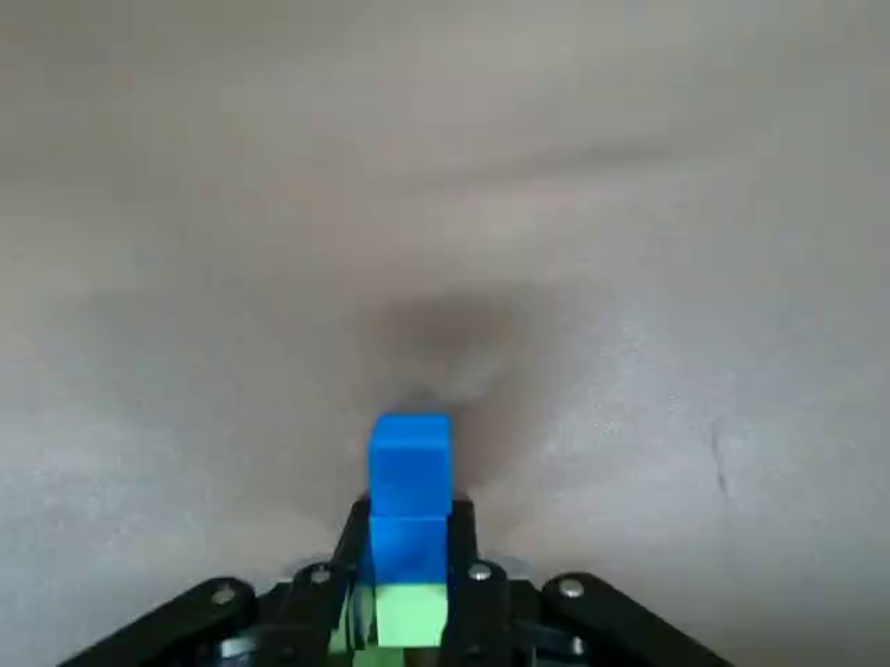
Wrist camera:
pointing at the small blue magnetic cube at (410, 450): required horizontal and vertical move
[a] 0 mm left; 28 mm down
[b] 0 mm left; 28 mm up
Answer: b
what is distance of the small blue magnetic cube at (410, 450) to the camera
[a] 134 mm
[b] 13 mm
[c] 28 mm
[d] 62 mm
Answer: a
